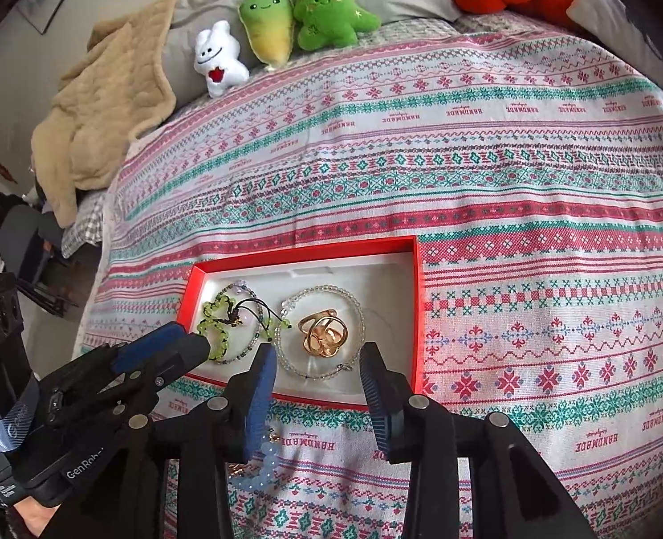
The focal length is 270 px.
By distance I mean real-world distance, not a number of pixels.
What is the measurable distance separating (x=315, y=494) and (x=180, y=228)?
0.326 metres

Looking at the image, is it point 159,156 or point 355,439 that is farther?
point 159,156

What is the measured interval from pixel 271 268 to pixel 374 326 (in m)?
0.086

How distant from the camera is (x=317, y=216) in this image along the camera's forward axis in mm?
241

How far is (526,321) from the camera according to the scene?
0.147 metres

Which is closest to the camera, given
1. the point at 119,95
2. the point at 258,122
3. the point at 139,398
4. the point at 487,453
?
the point at 487,453

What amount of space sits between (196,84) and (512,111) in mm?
724

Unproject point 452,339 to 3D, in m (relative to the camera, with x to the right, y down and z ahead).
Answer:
(0.082, 0.046, 0.167)

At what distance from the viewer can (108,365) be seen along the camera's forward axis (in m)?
0.132

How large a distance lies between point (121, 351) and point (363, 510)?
0.662ft

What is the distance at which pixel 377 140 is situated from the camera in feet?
0.856

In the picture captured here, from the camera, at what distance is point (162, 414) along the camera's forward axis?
0.714 ft

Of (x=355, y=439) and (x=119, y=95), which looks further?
(x=119, y=95)

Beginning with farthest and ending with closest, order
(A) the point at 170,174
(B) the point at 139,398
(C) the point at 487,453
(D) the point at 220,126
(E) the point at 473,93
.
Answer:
(A) the point at 170,174
(D) the point at 220,126
(E) the point at 473,93
(B) the point at 139,398
(C) the point at 487,453

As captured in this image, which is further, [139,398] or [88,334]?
[88,334]

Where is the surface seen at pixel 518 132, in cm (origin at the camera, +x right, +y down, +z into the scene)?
(19.2, -14.2, 20.6)

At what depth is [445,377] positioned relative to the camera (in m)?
0.156

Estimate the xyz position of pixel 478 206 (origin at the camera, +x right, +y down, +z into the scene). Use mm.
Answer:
(115, -50, 188)

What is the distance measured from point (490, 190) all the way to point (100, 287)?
0.625m

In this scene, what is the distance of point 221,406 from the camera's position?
73mm

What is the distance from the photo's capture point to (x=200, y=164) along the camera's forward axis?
378 millimetres

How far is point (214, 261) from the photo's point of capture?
0.207 metres

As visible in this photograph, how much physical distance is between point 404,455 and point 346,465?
11.9 centimetres
